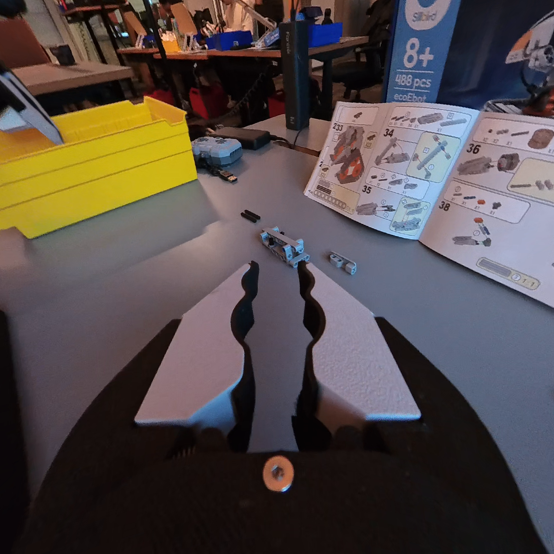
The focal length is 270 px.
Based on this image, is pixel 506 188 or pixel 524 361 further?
pixel 506 188

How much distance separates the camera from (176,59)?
2872 mm

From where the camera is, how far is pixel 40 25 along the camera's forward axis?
5081 millimetres

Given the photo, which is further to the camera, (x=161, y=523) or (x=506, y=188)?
(x=506, y=188)

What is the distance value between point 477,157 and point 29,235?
55.1cm

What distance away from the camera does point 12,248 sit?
0.385 metres

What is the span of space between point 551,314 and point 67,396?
39.4 centimetres

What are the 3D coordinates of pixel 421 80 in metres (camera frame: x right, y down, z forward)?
(0.143, -0.193, 0.268)

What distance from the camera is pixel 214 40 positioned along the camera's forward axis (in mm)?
2408

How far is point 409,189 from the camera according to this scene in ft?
0.912

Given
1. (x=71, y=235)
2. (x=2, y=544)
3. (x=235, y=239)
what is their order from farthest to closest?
(x=71, y=235) > (x=235, y=239) > (x=2, y=544)

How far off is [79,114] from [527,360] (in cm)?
71.6

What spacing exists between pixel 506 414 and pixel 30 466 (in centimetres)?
31.4

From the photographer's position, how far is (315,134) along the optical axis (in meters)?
0.603

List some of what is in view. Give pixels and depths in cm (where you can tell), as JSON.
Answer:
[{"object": "bin", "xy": [85, 175], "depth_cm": 38.6}, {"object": "cable", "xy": [228, 176]}, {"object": "blue box", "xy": [516, 37], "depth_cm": 20.3}, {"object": "small grey connector", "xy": [343, 262], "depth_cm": 28.1}, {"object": "open instruction booklet", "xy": [447, 175], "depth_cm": 26.4}, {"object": "small grey assembly", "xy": [283, 244], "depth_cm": 29.8}]

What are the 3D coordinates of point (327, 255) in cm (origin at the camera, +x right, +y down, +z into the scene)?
(5.8, -2.3, 29.9)

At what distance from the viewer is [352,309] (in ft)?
0.320

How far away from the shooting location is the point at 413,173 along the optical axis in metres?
0.272
